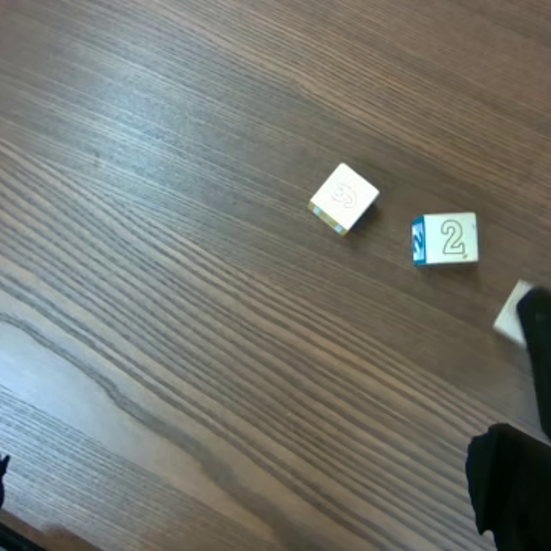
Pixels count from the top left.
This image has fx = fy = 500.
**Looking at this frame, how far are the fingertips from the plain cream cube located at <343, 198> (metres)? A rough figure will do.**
0.22 m

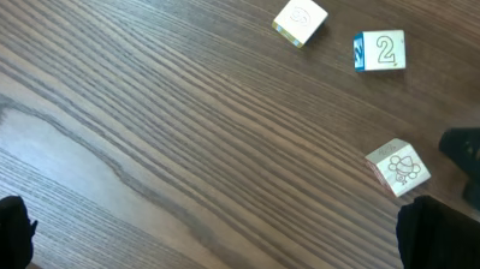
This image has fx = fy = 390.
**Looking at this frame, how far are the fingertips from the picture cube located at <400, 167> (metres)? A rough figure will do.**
0.24 m

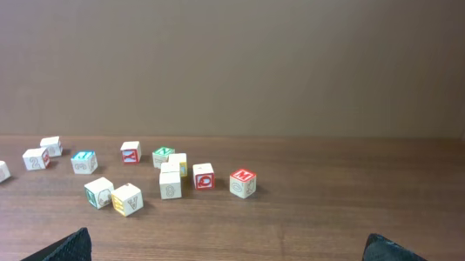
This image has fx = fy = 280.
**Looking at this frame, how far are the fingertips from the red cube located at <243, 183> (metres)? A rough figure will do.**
0.32 m

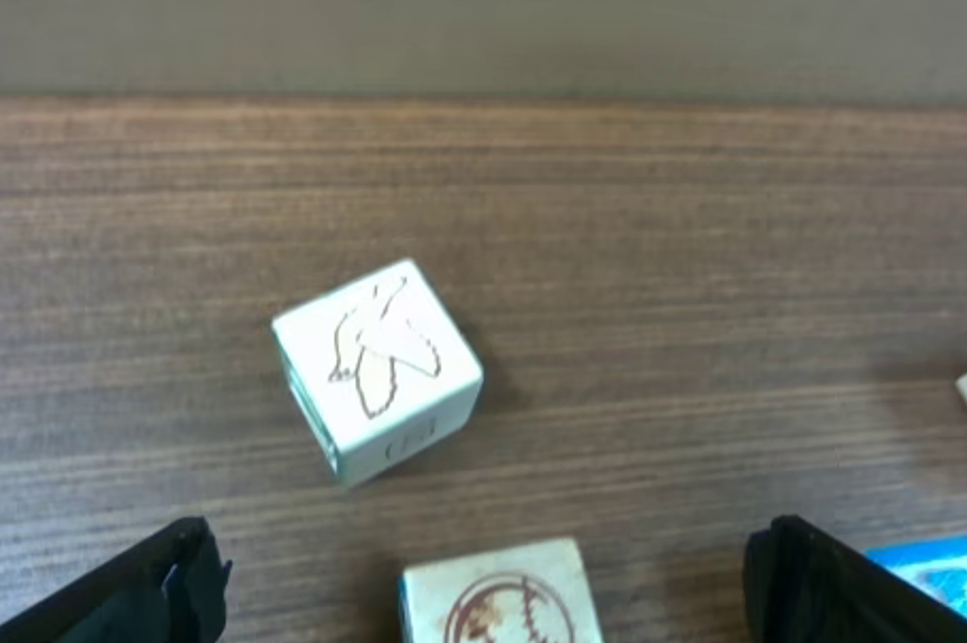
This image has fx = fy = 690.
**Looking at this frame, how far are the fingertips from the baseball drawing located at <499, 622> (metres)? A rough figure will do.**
0.03 m

